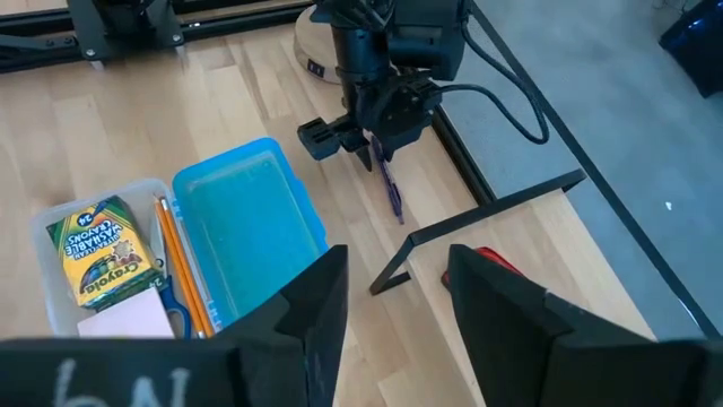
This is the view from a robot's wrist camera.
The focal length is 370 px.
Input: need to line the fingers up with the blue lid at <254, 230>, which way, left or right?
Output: left
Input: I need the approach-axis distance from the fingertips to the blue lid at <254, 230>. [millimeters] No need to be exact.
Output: 306
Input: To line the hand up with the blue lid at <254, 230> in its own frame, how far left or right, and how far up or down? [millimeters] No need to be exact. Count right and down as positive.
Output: (-134, 127)
